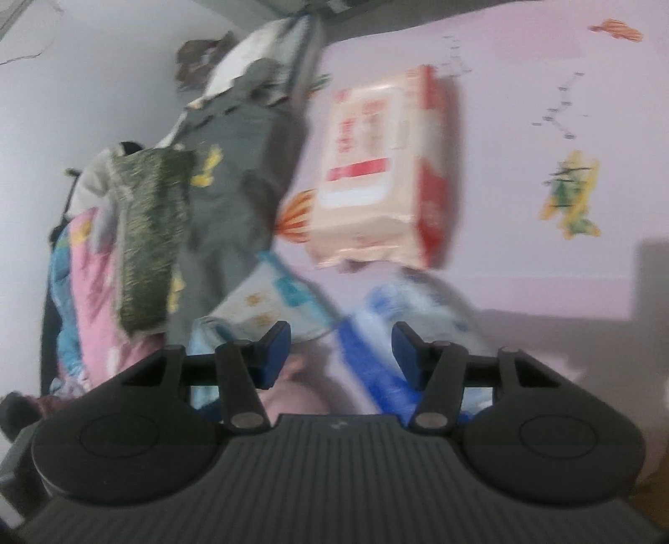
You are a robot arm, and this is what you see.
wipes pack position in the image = [385, 168]
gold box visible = No
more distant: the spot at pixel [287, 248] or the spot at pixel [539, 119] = The spot at pixel [287, 248]
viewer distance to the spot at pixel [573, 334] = 15.7 cm
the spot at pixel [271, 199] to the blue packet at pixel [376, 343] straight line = 21.1 cm
